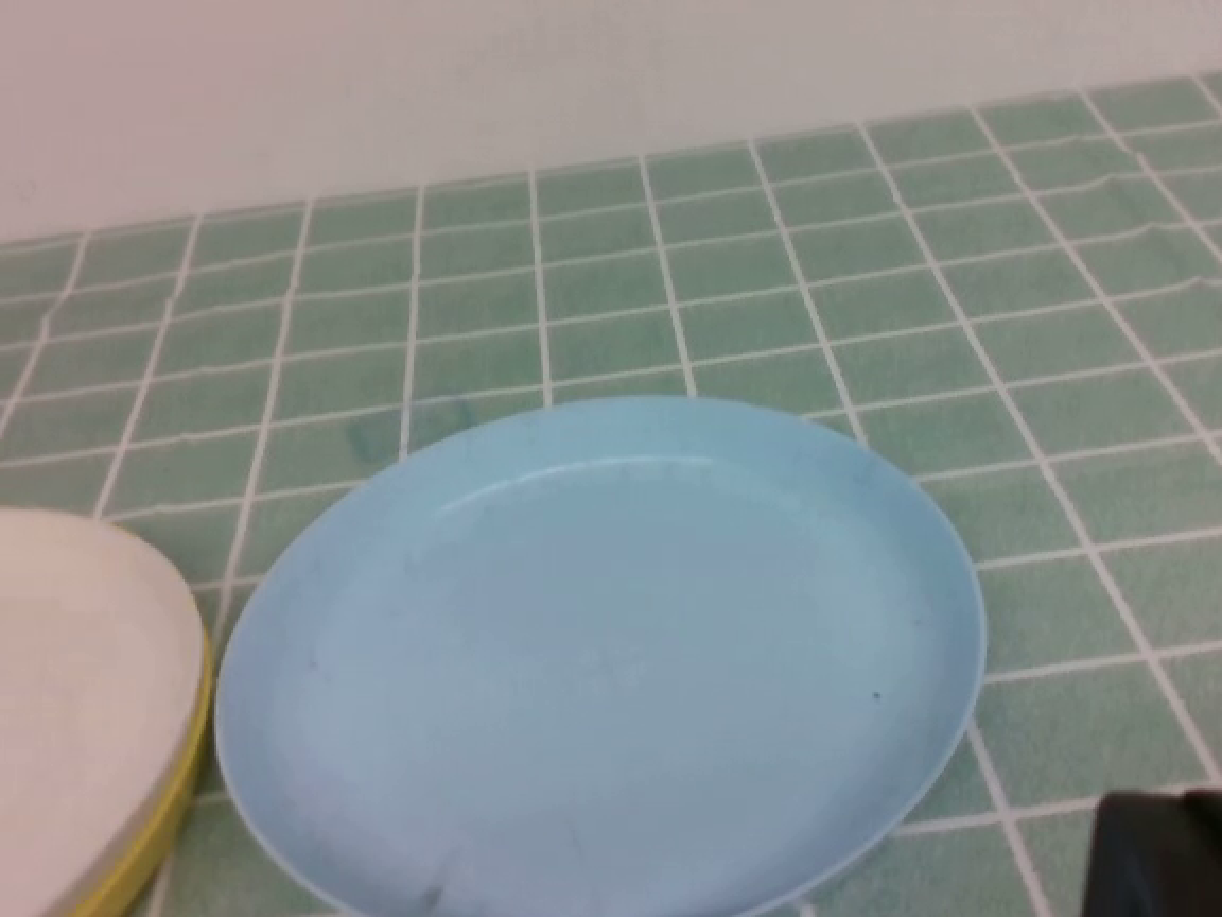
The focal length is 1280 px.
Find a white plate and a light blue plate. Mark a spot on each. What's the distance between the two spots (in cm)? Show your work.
White plate: pixel (100, 627), depth ≈ 35.5 cm
Light blue plate: pixel (616, 667), depth ≈ 33.3 cm
Difference across the image ≈ 14.3 cm
Depth difference = 35.5 − 33.3 = 2.2 cm
Distance = √(difference across the image² + depth difference²) = √(14.3² + 2.2²) = 14.5 cm
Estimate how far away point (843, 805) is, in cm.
29.5
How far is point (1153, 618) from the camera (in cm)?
33.2
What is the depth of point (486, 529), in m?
0.375
